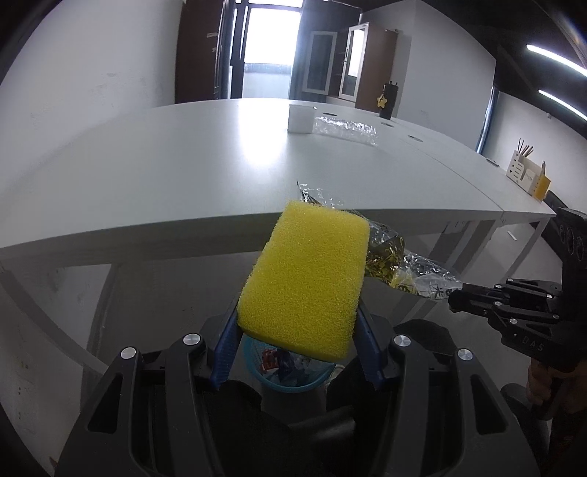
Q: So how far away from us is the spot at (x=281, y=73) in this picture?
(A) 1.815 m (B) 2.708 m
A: B
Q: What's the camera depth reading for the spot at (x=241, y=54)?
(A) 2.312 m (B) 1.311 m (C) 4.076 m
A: A
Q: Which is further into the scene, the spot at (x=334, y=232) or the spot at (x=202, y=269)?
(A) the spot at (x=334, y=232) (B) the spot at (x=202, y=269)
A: B
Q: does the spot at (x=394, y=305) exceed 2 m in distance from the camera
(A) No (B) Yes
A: A
